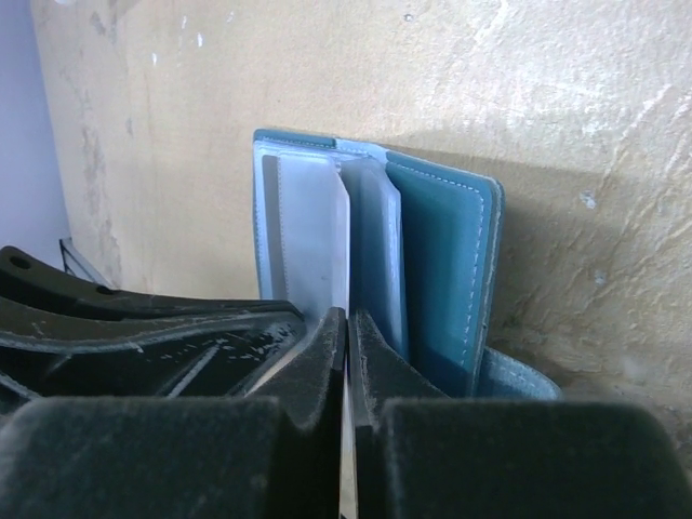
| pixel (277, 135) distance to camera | 20 centimeters. |
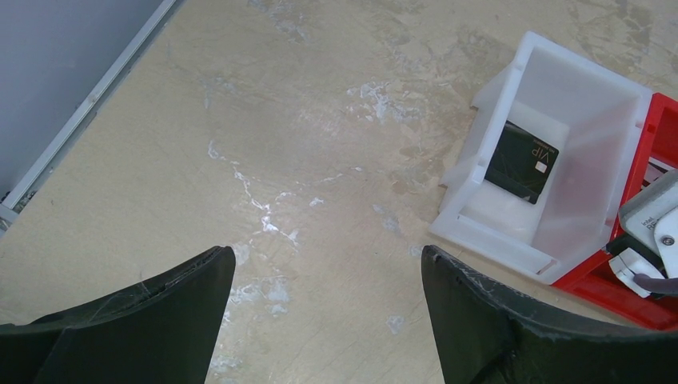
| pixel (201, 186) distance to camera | 32 centimeters. |
